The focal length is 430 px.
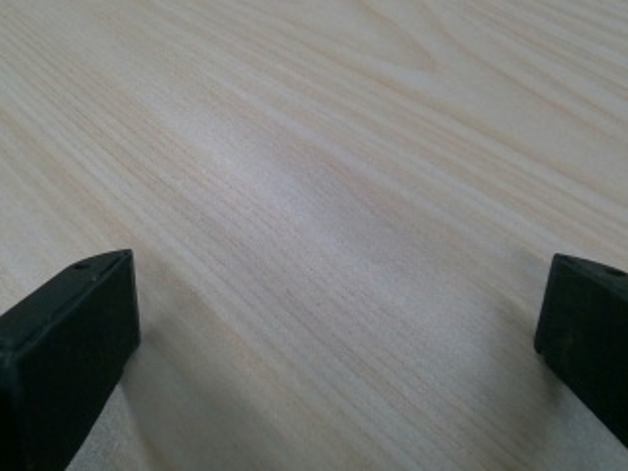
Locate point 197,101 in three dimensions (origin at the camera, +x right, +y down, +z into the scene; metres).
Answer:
(-0.036, -0.042, 0.130)

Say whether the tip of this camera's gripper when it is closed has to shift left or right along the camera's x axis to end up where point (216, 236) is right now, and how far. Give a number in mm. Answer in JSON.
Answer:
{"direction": "left", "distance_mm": 29}

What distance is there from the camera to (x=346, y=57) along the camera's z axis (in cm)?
14.2

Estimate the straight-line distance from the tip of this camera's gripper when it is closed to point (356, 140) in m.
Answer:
0.04

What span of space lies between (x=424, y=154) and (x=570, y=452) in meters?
0.08

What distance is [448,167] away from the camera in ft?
0.40

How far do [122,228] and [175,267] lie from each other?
0.02 metres

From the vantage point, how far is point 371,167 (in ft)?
0.40

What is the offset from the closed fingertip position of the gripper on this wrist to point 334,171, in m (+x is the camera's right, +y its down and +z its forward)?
(0.002, -0.024, 0.008)

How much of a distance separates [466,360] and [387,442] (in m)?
0.03

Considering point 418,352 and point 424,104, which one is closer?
point 418,352

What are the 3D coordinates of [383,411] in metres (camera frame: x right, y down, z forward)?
(0.015, 0.038, 0.092)

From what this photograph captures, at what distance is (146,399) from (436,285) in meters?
0.07

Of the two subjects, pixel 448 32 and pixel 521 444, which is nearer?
pixel 521 444

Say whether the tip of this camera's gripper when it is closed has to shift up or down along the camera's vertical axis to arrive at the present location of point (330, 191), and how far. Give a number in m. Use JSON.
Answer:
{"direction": "up", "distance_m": 0.019}

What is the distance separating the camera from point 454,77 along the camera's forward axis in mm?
140

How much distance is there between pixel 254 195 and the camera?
116 millimetres

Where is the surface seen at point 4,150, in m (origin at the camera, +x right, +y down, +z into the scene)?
(-0.090, -0.025, 0.120)

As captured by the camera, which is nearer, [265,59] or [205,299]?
[205,299]

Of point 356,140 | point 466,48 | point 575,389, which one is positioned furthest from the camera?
point 466,48

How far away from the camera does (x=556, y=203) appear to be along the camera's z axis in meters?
0.12

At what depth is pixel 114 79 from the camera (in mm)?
133

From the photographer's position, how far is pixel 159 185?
0.380 ft

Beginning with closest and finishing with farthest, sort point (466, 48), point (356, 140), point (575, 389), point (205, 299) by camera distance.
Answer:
1. point (575, 389)
2. point (205, 299)
3. point (356, 140)
4. point (466, 48)

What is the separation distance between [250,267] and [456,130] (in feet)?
0.24

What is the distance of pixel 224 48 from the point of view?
0.465 feet

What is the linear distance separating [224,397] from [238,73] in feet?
0.32
